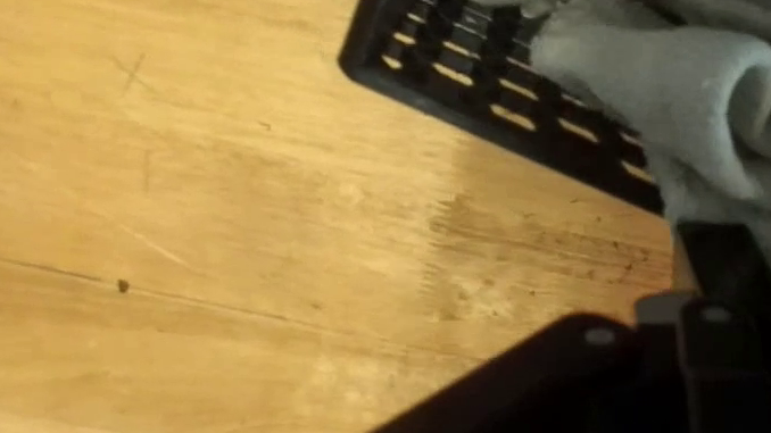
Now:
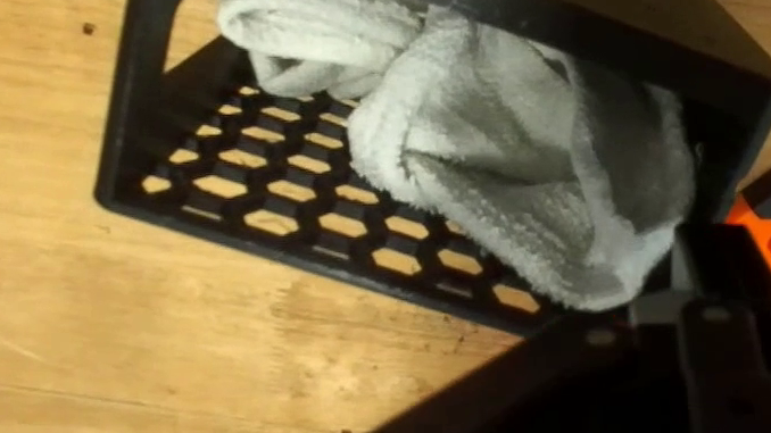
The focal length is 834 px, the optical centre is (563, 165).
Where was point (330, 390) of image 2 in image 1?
[482, 314]
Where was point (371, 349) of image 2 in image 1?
[531, 273]
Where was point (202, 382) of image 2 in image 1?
[349, 298]
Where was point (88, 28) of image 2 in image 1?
out of view
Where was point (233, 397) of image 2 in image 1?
[379, 316]
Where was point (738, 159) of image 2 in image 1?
moved
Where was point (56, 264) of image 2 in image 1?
[210, 161]
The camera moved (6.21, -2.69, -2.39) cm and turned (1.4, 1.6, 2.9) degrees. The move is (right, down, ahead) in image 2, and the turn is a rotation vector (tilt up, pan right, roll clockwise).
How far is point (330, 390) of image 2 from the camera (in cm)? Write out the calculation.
In image 1: (482, 314)
Lens distortion: small
Corrected for the turn = (482, 314) rotated by (-1.4, -1.6, -2.9) degrees = (466, 340)
Parallax in x = 466 - 330 = 136 px
Pixels from centre = 466 - 563 = -97 px
Depth = (focal length * move right - pixels from centre * move ahead) / parallax = (834 * 6.21 - (-97) * (-2.39)) / 136 = (5179.14 - 231.83) / 136 = 4947.31 / 136 = 36.4 cm
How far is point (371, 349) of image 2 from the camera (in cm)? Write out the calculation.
In image 1: (531, 273)
Lens distortion: small
Corrected for the turn = (531, 273) rotated by (-1.4, -1.6, -2.9) degrees = (514, 296)
Parallax in x = 514 - 371 = 143 px
Pixels from centre = 514 - 563 = -49 px
Depth = (focal length * move right - pixels from centre * move ahead) / parallax = (834 * 6.21 - (-49) * (-2.39)) / 143 = (5179.14 - 117.11) / 143 = 5062.03 / 143 = 35.4 cm
